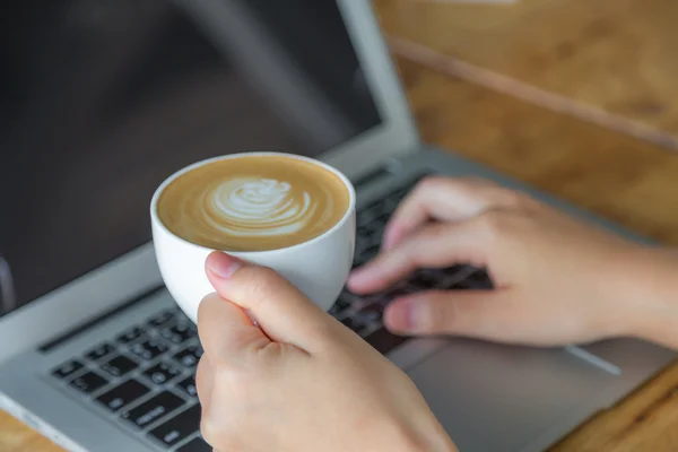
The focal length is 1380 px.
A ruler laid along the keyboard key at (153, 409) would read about 3.0 cm.
